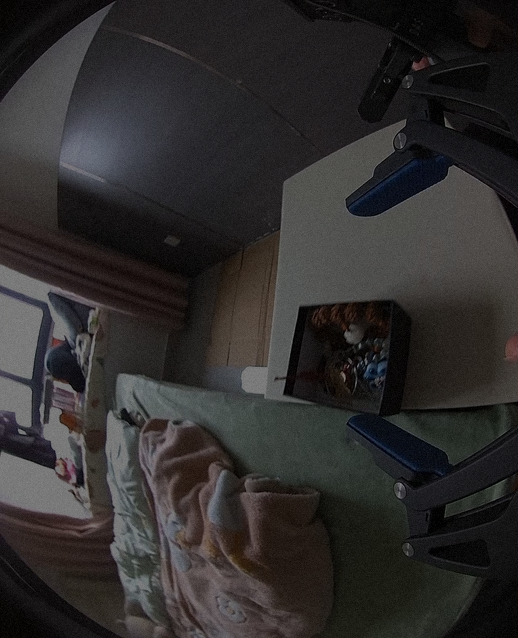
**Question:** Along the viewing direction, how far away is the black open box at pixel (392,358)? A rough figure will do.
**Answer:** about 0.19 metres

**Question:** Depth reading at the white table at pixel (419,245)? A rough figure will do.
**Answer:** about 0.25 metres

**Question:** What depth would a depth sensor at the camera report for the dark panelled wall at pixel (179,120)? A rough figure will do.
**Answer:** about 0.58 metres

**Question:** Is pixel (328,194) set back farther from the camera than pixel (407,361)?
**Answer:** yep

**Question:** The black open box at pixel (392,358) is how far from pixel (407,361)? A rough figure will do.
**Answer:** about 0.05 metres

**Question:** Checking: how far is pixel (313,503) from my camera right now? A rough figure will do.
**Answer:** about 0.22 metres

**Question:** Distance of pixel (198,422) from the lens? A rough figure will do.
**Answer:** about 0.47 metres

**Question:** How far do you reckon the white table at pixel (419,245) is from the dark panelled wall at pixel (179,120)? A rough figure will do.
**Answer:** about 0.84 metres

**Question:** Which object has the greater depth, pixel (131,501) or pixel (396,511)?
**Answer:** pixel (131,501)

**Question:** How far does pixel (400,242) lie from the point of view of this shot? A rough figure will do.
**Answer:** about 0.26 metres

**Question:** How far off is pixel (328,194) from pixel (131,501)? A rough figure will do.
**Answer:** about 1.00 metres

